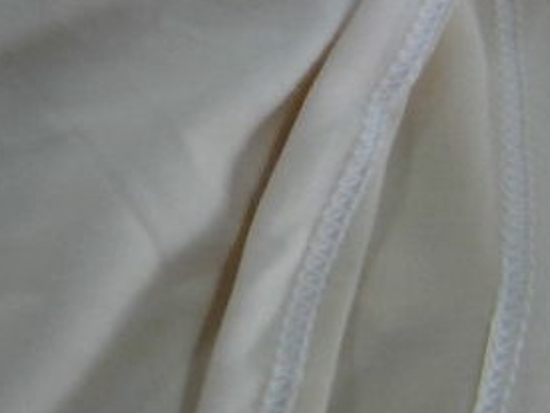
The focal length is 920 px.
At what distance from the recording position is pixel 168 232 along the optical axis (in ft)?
0.673

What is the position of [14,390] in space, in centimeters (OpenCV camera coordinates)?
(-5.4, 3.8, 18.7)

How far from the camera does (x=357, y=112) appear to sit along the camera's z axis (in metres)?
0.218

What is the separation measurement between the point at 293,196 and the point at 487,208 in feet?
0.146

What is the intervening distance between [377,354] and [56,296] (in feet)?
0.232

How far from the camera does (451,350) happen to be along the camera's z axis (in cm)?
20.6

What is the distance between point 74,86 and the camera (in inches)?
8.25

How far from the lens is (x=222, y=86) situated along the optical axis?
0.215 meters

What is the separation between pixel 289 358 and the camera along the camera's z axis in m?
0.200

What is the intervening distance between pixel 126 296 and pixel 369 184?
63 mm

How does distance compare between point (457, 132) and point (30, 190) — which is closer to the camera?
point (30, 190)

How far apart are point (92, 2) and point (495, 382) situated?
12.2 centimetres

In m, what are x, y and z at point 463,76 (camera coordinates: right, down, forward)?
(0.045, -0.031, 0.235)

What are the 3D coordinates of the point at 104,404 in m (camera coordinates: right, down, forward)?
(-0.036, 0.042, 0.189)

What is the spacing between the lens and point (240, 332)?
0.658 ft

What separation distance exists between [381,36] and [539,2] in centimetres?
4.9

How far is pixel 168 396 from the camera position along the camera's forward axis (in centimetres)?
19.3

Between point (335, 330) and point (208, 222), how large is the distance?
0.037 meters

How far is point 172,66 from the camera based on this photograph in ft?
0.702

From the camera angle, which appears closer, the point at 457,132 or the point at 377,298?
the point at 377,298
